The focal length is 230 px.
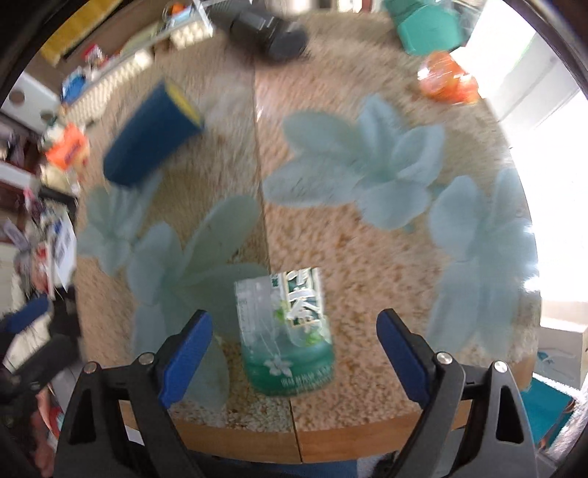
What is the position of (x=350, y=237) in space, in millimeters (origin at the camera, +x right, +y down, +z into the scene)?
(45, -10, 181)

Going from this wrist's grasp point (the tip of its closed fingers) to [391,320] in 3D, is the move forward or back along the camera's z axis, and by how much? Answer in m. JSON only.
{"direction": "back", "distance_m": 0.034}

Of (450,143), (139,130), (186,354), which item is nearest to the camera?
(186,354)

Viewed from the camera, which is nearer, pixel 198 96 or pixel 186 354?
pixel 186 354

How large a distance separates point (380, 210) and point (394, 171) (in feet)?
0.136

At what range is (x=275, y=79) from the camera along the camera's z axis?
208 millimetres

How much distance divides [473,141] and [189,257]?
1.087 ft

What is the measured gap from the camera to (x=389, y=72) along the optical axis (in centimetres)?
19.4

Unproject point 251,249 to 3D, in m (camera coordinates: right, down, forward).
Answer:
(-0.038, 0.000, 0.189)

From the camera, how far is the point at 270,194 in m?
0.192

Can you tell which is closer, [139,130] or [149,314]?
[139,130]

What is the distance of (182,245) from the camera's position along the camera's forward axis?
0.198 m

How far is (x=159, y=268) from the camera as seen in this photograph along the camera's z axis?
198mm

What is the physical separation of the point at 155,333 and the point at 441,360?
24.4 cm

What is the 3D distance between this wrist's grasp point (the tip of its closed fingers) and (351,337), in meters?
0.072

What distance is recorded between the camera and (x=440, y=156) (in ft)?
0.586

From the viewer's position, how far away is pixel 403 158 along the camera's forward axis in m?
0.183

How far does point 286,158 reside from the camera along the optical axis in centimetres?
19.4

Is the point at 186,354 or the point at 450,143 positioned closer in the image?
the point at 186,354

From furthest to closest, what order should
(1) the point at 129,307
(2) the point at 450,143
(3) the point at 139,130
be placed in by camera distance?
(1) the point at 129,307
(2) the point at 450,143
(3) the point at 139,130

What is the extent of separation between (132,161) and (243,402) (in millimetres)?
263

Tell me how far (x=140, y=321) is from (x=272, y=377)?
0.577ft

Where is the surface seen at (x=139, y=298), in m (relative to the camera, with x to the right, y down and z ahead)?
(-0.171, 0.054, 0.199)

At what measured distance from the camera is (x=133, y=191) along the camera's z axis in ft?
0.701

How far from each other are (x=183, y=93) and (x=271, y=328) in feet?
1.011

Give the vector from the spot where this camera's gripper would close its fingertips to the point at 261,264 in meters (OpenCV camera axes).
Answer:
(-0.030, -0.024, 0.058)

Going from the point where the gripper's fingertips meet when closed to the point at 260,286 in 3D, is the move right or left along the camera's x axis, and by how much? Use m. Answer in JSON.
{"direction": "left", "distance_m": 0.022}
